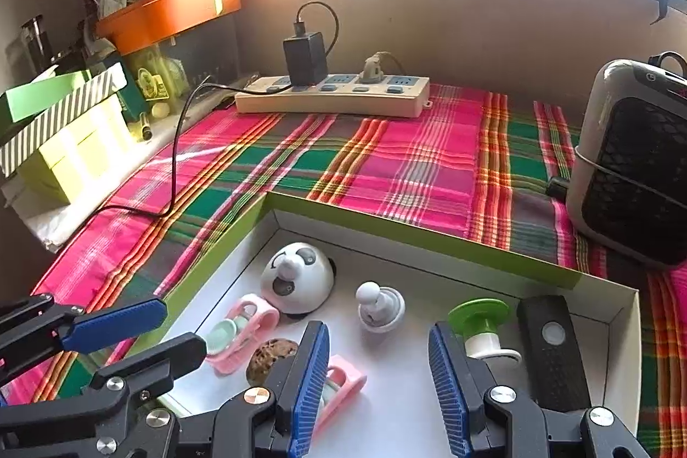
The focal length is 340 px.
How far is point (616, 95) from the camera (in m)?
0.143
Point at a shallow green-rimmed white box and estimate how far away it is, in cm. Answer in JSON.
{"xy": [619, 317], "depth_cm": 15.2}
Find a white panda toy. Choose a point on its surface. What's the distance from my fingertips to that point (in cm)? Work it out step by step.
Where the fingertips would meet: pixel (378, 338), depth ≈ 12.9 cm
White panda toy: pixel (297, 278), depth ≈ 18.4 cm
Ahead = object depth - fingertip depth = 18.4 - 12.9 = 5.5 cm
Right of the fingertips ≈ -4.5 cm
Down from the fingertips ≈ -1.9 cm
Total distance = sqrt(ahead^2 + right^2 + down^2) = sqrt(5.5^2 + (-4.5)^2 + (-1.9)^2) = 7.4 cm
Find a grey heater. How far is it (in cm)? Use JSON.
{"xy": [652, 163], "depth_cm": 14.7}
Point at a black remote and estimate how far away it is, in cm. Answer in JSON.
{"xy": [553, 352], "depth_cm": 13.8}
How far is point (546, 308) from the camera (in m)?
0.154
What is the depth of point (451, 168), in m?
0.281
